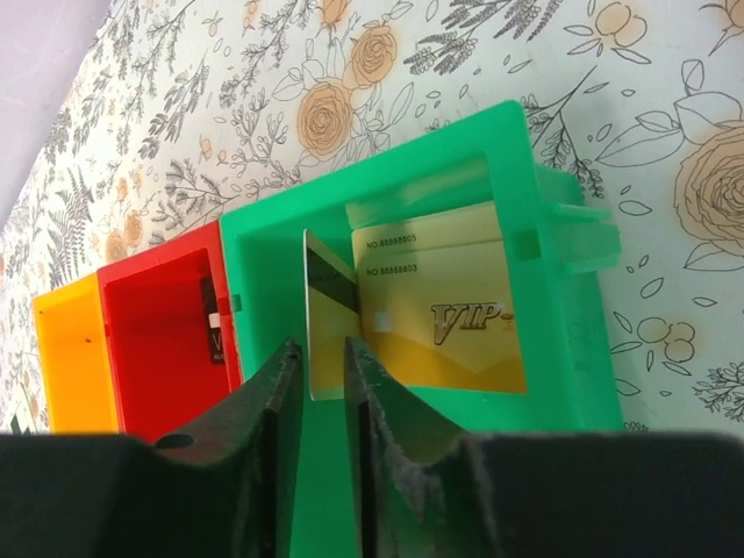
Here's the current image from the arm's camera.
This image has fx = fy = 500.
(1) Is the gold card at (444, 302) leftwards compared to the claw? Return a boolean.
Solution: false
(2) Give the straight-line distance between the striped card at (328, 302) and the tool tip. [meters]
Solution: The gap is 0.034m.
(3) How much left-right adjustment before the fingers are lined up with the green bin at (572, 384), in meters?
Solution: About 0.058m right, I think.
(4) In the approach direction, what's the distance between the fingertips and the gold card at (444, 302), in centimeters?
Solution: 3.6cm from the fingertips.
